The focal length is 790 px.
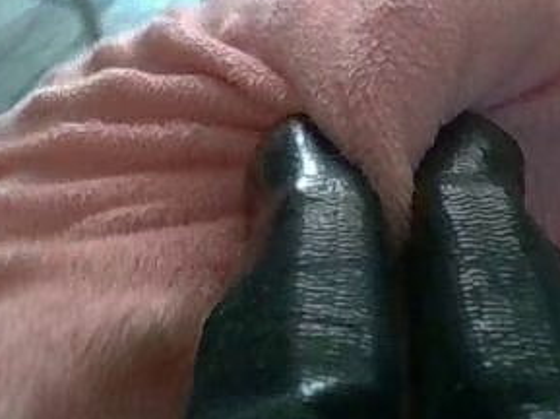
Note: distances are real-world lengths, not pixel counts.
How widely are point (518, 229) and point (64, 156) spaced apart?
0.07 m

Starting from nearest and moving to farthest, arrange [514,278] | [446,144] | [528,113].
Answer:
[514,278] → [446,144] → [528,113]

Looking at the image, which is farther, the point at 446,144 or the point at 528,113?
the point at 528,113

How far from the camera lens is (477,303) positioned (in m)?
0.06

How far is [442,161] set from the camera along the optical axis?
3.17 inches

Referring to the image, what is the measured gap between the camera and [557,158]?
0.11 m

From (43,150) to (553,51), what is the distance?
0.08 m

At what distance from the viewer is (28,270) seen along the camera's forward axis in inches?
3.84

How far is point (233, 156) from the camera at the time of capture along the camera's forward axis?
10.6 centimetres

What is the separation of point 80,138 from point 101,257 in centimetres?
2.7

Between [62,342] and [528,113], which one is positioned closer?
[62,342]

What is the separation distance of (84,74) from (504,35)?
72 mm

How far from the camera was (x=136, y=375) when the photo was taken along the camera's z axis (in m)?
0.08

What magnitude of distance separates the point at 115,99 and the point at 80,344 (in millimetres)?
47

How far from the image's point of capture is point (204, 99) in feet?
0.36

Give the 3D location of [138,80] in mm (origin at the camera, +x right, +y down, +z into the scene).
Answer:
(-21, -20, 119)

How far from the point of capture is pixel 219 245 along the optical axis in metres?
0.10

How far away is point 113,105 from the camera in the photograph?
121mm

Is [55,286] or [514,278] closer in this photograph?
[514,278]

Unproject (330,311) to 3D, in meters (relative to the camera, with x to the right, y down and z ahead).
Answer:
(0.004, 0.008, 0.063)

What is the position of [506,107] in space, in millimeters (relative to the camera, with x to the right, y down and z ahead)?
(31, -14, 107)

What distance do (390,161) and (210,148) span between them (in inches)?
1.36

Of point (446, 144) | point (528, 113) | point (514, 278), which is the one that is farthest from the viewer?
point (528, 113)
